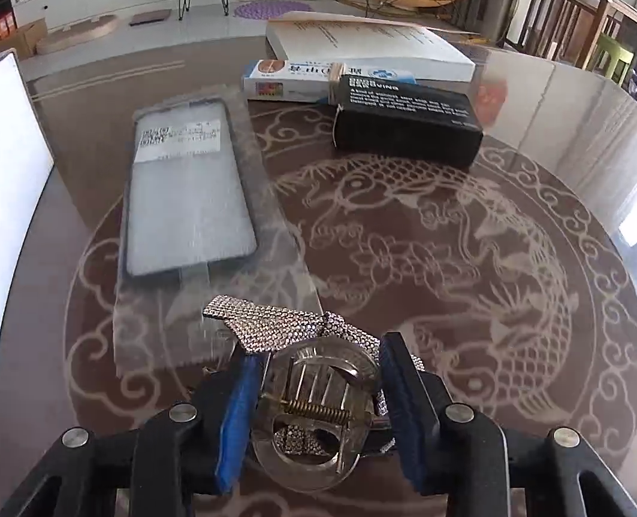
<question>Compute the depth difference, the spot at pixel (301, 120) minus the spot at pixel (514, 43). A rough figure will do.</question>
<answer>approximately -1.54 m</answer>
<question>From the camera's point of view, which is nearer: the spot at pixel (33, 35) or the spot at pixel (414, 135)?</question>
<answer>the spot at pixel (414, 135)</answer>
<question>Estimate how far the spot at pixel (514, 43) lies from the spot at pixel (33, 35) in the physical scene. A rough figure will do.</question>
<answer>approximately 3.22 m</answer>
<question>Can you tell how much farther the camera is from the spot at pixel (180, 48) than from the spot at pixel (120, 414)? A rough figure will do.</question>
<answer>approximately 0.23 m</answer>
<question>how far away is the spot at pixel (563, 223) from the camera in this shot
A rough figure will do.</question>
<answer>approximately 0.23 m</answer>
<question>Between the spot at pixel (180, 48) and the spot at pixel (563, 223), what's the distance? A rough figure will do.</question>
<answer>approximately 0.43 m</answer>
